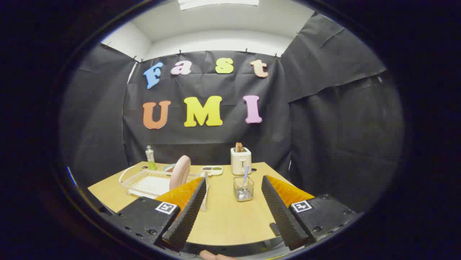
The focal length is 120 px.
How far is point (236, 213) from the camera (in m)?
0.321
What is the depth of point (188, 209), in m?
0.069
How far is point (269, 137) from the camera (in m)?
1.064
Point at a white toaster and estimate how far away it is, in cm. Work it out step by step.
Pixel: (240, 158)
Endpoints: (230, 161), (251, 161)
Apparent span = 251 − 230 = 21 px
Physical span ≈ 12.2 cm
Distance = focal length × physical span ÷ apparent span = 120 × 12.2 ÷ 21 = 69.7 cm
